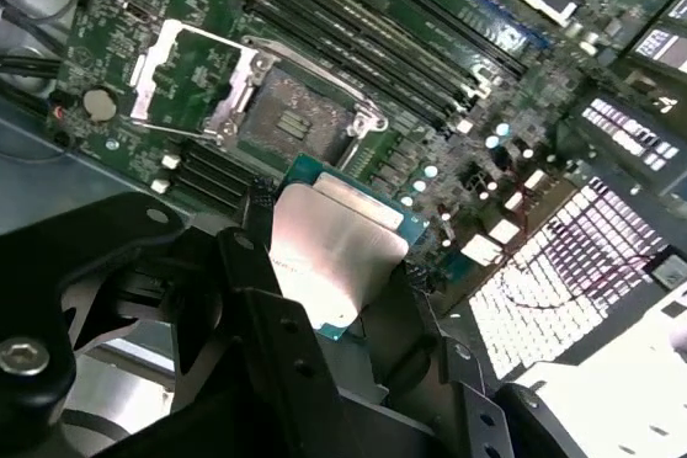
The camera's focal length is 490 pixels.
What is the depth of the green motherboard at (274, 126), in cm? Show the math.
True size ≈ 32.7 cm
Opposite edges: (51, 126), (559, 126)
Size in the image = 559 - 51 = 508 px
Depth = focal length × true size / size in the image = 490 × 32.7 / 508 = 31.5 cm
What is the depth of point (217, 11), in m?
0.277
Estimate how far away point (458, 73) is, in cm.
28.8
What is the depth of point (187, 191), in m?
0.340
